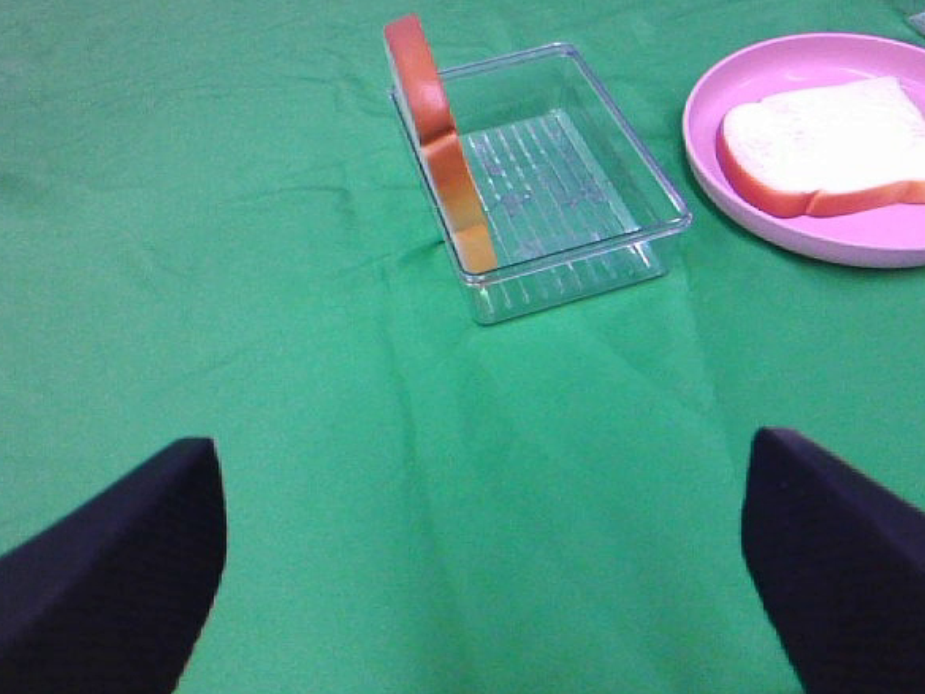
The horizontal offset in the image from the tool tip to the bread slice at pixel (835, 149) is 22.7 cm right.
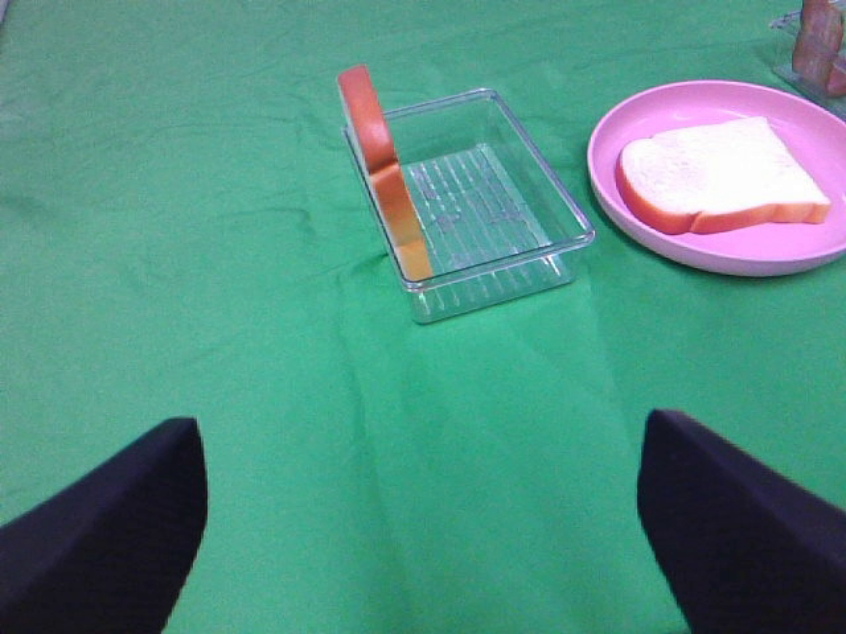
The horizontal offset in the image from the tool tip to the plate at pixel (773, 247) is 25.6 cm right.
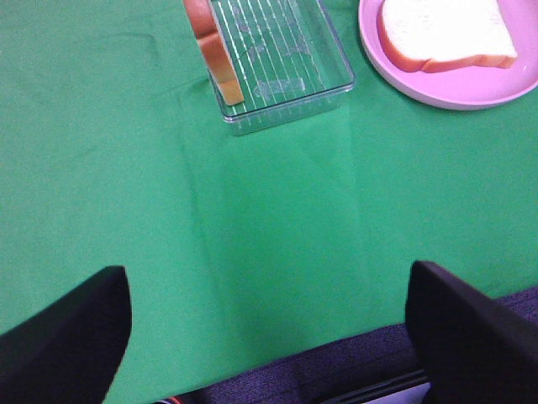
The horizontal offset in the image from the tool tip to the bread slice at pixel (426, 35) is 17.3 cm right.
